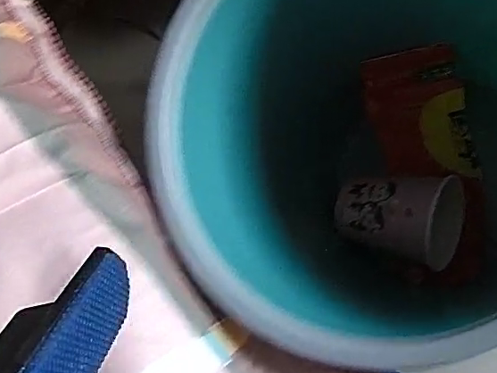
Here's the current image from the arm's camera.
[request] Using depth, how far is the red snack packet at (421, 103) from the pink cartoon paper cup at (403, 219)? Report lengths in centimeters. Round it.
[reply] Roughly 10cm
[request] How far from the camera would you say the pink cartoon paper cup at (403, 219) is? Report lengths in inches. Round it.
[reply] Roughly 15in
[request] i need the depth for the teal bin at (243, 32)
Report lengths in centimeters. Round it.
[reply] Roughly 31cm
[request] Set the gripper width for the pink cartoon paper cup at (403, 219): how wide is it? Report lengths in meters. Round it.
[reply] Roughly 0.06m
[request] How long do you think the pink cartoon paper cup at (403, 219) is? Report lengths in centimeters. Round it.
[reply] Roughly 10cm
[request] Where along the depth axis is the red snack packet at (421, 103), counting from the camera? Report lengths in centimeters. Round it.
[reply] Roughly 44cm
